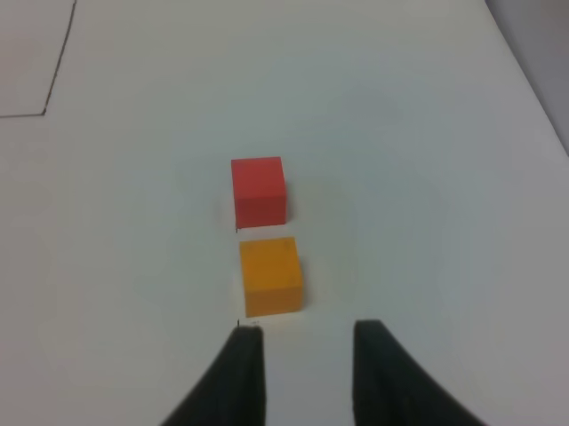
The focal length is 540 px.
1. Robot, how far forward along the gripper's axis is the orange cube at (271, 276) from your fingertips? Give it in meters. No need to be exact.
Approx. 0.22 m.
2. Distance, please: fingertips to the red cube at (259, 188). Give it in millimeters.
289 mm from the fingertips.
